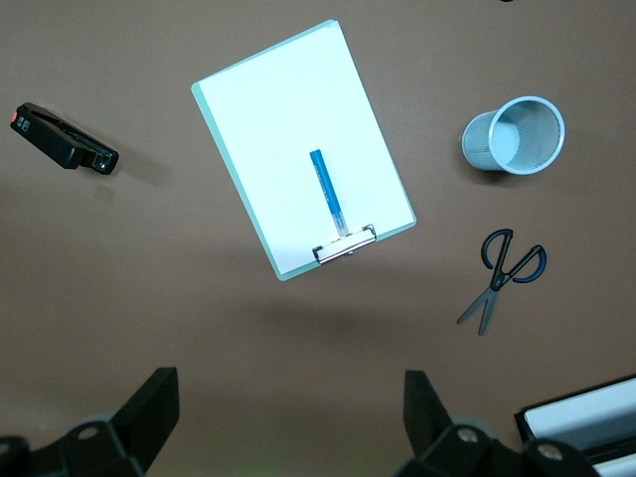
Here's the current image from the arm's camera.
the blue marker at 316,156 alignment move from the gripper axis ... right: 1cm / up: 13cm
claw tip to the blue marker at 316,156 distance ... 42cm
